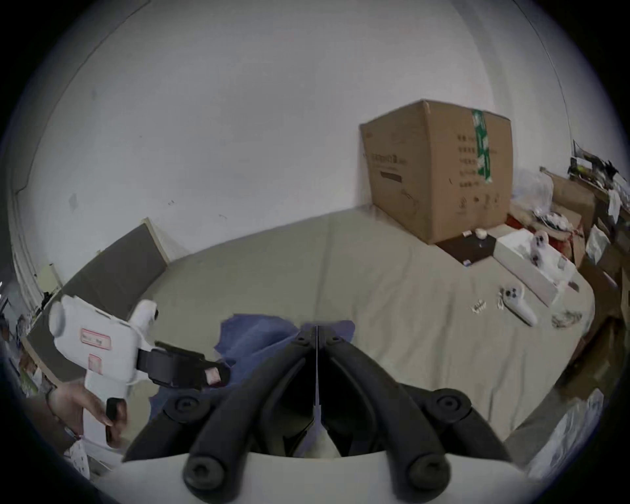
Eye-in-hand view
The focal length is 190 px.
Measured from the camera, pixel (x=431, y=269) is 18.9in away.
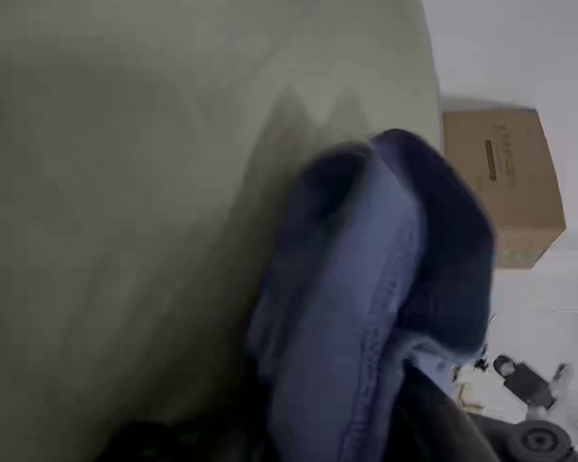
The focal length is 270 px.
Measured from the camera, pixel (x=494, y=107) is 35.8in away.
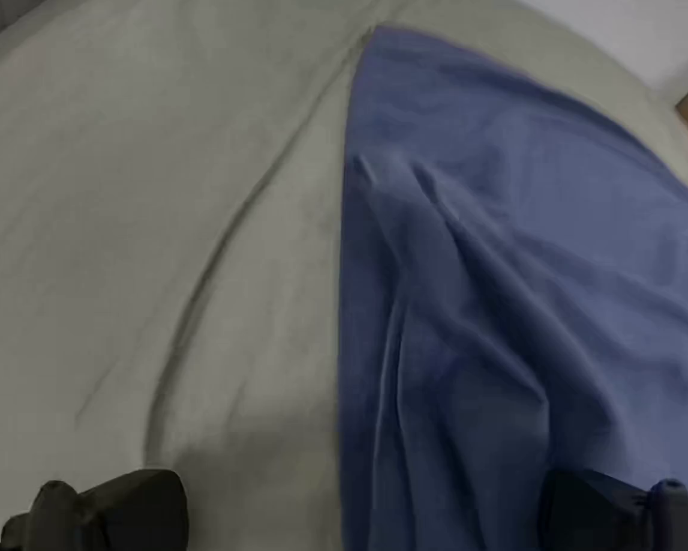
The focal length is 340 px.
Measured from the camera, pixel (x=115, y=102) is 6.5in away.
